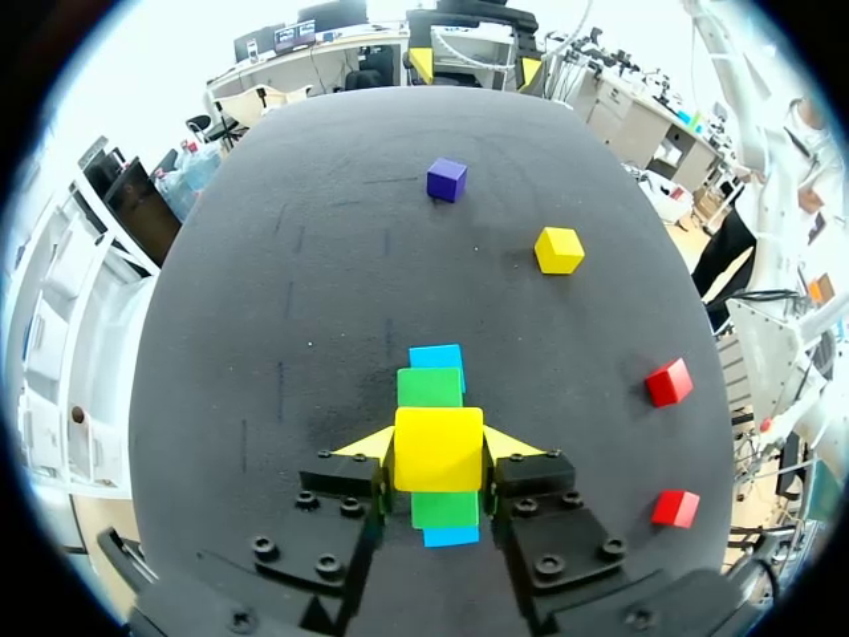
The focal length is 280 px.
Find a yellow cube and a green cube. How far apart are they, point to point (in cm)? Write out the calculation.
Yellow cube: pixel (438, 438), depth ≈ 8.9 cm
Green cube: pixel (422, 385), depth ≈ 12.8 cm
Gap across the image ≈ 1.2 cm
Depth gap = 12.8 - 8.9 = 3.9 cm
Straight-line distance = √(gap across the image² + depth gap²) = √(1.2² + 3.9²) = 4.1 cm
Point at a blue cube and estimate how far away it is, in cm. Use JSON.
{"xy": [434, 354], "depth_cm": 16.5}
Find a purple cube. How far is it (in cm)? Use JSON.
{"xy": [446, 175], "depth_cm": 23.6}
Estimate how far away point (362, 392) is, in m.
0.183
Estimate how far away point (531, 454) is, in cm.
8.0
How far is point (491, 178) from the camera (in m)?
0.286
